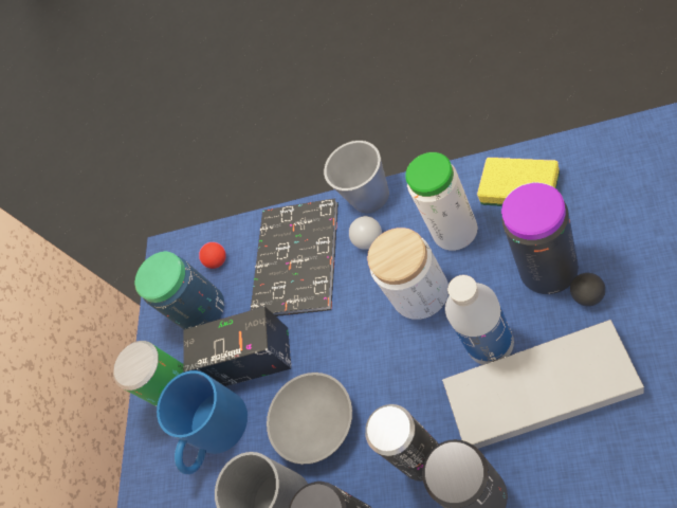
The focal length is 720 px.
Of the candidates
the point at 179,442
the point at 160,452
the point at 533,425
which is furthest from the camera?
the point at 160,452

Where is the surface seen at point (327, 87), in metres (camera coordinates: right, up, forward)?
(-0.033, 0.502, 2.153)

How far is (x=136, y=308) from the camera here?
1398 millimetres

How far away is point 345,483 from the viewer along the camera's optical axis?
0.861m

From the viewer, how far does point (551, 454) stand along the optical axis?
31.17 inches

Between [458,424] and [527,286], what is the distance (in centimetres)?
19.4

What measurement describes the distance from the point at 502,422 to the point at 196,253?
1.804 ft

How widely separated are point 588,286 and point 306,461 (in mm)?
392

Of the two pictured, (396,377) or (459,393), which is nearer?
(459,393)

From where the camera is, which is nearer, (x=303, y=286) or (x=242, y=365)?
(x=242, y=365)

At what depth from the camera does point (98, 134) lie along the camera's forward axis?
244.2 centimetres

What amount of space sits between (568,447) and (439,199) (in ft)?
1.029

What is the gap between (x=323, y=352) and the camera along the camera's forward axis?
0.955 m

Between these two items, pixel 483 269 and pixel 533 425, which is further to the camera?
pixel 483 269

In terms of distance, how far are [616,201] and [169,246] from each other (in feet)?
2.198

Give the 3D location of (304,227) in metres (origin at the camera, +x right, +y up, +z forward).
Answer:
(-0.051, 0.040, 1.051)

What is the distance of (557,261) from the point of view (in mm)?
809

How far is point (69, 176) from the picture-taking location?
2.395 metres

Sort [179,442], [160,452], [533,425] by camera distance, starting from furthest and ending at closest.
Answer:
[160,452]
[179,442]
[533,425]

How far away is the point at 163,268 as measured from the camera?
963 millimetres

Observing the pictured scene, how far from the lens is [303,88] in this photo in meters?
2.189

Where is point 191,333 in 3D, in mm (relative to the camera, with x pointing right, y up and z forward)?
(-195, -107, 954)

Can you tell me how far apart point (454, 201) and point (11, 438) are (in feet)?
2.342
